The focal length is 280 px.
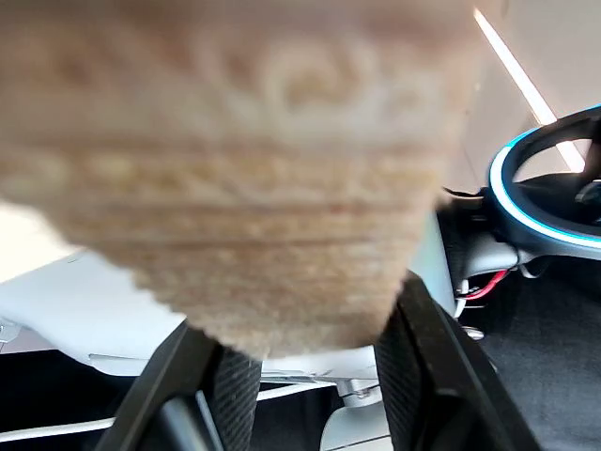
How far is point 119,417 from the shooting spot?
0.055 meters

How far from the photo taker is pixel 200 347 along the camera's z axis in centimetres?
6.2

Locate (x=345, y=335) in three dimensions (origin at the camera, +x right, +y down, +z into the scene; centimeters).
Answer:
(0.9, 2.2, 6.9)

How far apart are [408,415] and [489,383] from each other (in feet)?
0.060

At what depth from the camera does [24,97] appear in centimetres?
3.9

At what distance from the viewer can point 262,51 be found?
0.038m

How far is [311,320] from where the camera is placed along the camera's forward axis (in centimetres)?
6.4

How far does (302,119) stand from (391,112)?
0.047 ft

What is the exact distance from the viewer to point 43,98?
0.131 ft

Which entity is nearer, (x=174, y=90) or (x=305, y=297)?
(x=174, y=90)

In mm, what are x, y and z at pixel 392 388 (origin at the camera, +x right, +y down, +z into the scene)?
(20, 34, 68)

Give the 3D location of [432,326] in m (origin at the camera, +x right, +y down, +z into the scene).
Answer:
(0.027, 0.018, 0.063)

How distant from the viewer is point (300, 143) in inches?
1.72

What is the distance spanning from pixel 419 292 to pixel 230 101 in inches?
2.26

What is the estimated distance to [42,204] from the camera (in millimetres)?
48

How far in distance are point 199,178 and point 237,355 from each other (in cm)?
4.2

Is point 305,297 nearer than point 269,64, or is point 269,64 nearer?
point 269,64

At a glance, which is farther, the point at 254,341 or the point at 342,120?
the point at 254,341

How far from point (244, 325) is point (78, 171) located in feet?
0.138

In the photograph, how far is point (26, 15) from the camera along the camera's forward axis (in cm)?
3.2
